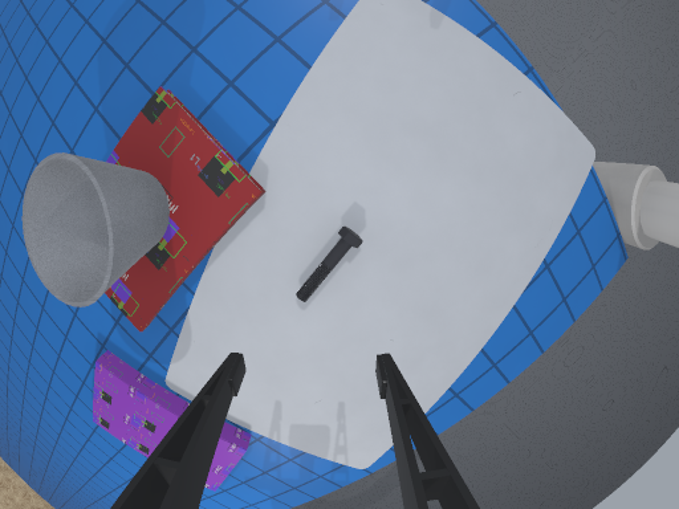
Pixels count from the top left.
Distance, the bolt at <329, 261> to the book at <191, 198>? Roughly is fine. Answer in a sentence. The segment joining the bolt at <329, 261> and the book at <191, 198> has a length of 11 centimeters.
How far off is the bolt at <329, 261> from whoever took this picture? Roughly is fine. Answer in a sentence. The camera is separated from the bolt at <329, 261> by 21 centimeters.
which one is more distant the spot at <369, 304> or the spot at <57, 165>
Answer in a sentence. Comparing the spot at <57, 165> and the spot at <369, 304>, the more distant object is the spot at <369, 304>.
Tell me which of the book at <191, 198> and the spot at <608, 289> is more distant from the lens. Answer in a sentence. In this photo, of the book at <191, 198> and the spot at <608, 289>, the more distant one is the spot at <608, 289>.
Which is nearest the camera out of the cup at <81, 227> and the spot at <61, 416>? Answer in a sentence. Of the cup at <81, 227> and the spot at <61, 416>, nearest the camera position is the cup at <81, 227>.
